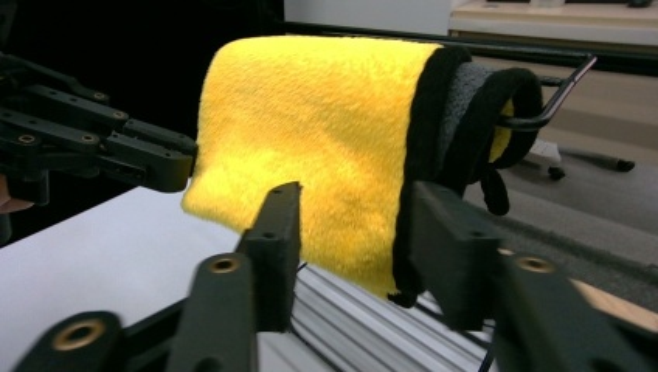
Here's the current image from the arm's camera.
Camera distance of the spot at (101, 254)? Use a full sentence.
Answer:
Looking through the camera, the spot at (101, 254) is about 17.8 in away.
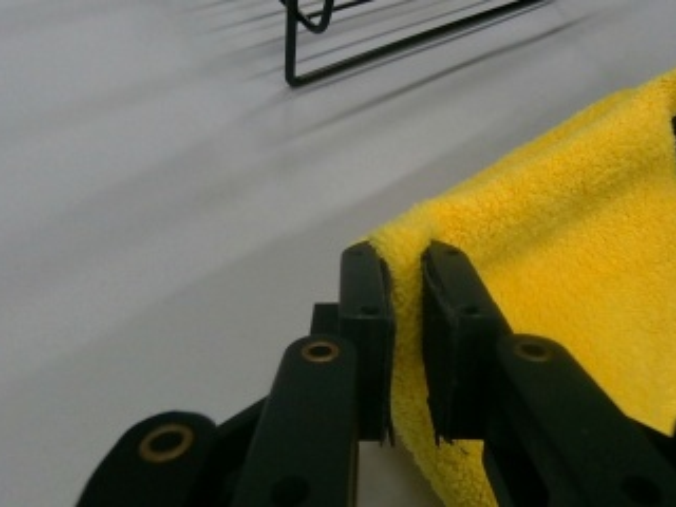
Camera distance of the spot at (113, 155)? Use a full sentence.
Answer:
Looking through the camera, the spot at (113, 155) is about 6.8 in away.
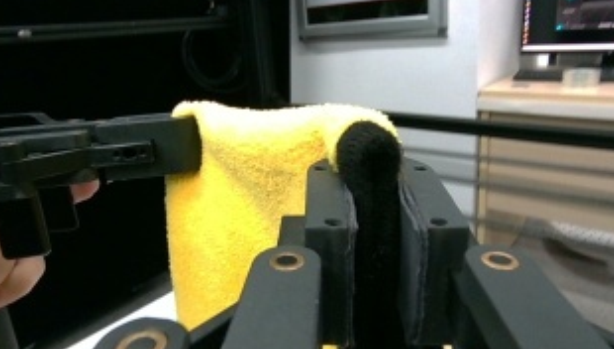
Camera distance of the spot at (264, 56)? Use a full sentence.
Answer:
Looking through the camera, the spot at (264, 56) is about 60.3 in away.
